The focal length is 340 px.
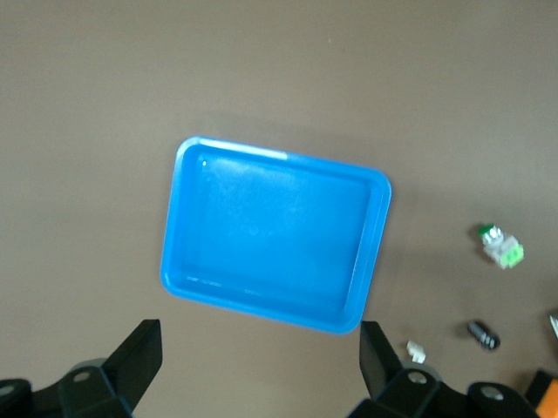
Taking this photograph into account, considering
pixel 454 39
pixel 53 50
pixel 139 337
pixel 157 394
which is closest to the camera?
pixel 139 337

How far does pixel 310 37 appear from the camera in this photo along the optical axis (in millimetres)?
505

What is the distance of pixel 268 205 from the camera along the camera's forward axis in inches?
21.49

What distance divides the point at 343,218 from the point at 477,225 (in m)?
0.204

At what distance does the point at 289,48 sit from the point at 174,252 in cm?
36.9

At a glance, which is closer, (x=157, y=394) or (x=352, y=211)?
(x=352, y=211)

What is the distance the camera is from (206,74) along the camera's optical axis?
529 millimetres

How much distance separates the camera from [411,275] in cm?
53.7

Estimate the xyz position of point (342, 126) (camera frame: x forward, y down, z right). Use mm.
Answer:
(517, -132, 93)

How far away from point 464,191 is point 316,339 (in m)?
0.334

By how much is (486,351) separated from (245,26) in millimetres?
640

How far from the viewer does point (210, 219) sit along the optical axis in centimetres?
56.0

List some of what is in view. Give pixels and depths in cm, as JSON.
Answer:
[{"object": "blue tray", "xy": [275, 234], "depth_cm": 55.2}]

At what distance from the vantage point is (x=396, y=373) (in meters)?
0.113

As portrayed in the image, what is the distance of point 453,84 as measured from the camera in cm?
49.2

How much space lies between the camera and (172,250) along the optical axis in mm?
550

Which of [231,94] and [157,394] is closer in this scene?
[231,94]

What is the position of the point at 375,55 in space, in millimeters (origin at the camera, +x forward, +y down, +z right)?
(499, -234, 139)
